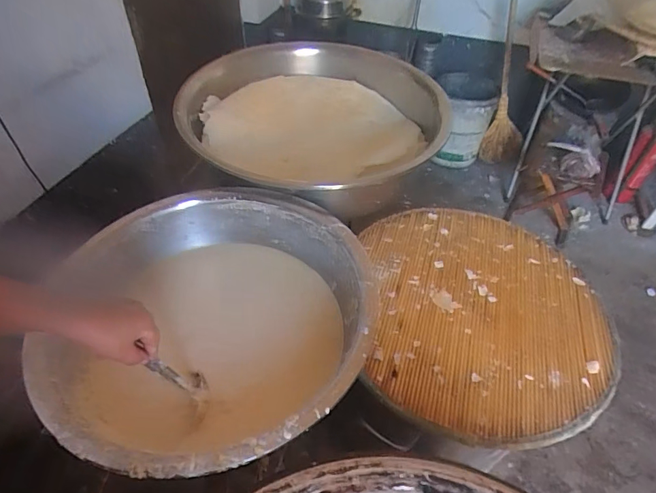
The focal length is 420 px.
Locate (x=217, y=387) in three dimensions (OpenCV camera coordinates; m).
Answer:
(-0.190, 0.241, 0.718)

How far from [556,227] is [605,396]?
4.091 feet

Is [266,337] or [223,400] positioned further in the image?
[266,337]

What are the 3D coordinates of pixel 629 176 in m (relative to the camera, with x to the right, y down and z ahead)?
(1.327, -0.307, 1.841)

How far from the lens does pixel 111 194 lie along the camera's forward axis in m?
1.35

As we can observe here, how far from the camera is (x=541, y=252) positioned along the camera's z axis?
1.02 metres

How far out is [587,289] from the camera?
0.94 m

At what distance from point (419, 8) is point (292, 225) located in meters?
1.45

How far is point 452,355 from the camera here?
0.82m

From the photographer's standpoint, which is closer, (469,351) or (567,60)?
(469,351)

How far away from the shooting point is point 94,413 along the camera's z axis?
0.68 m

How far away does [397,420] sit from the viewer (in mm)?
753

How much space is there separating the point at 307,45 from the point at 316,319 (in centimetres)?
85.9

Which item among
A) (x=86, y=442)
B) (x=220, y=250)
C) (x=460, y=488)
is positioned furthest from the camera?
(x=220, y=250)

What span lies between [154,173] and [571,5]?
1.59 m

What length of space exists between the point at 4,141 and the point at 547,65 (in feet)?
5.39

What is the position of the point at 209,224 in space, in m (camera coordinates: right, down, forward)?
(-0.260, -0.049, 0.921)

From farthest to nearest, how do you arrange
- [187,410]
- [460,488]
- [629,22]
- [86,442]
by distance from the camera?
1. [629,22]
2. [187,410]
3. [86,442]
4. [460,488]

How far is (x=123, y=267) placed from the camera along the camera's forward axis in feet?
2.74

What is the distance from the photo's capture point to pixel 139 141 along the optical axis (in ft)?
4.86

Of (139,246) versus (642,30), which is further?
(642,30)

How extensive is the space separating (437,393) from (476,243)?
1.356ft

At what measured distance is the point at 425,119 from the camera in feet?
3.99
